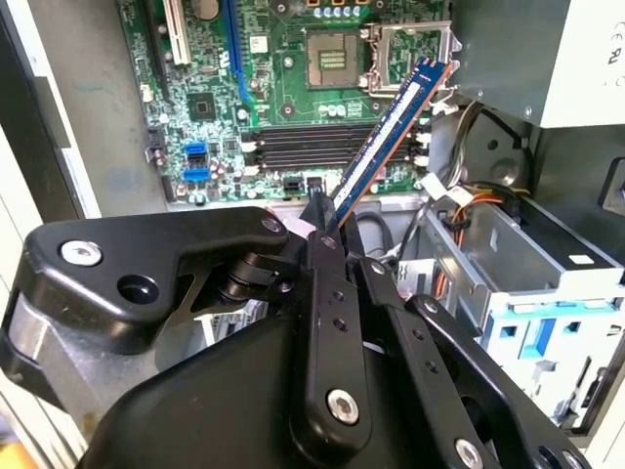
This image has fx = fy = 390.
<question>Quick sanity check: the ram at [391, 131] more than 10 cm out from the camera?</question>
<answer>yes</answer>
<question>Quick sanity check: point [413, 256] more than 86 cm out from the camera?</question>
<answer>no</answer>
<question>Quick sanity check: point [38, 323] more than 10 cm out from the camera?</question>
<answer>no</answer>
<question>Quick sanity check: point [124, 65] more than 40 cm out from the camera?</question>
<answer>no</answer>
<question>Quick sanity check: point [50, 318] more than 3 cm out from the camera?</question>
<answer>yes</answer>
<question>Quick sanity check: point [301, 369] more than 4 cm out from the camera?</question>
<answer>yes</answer>
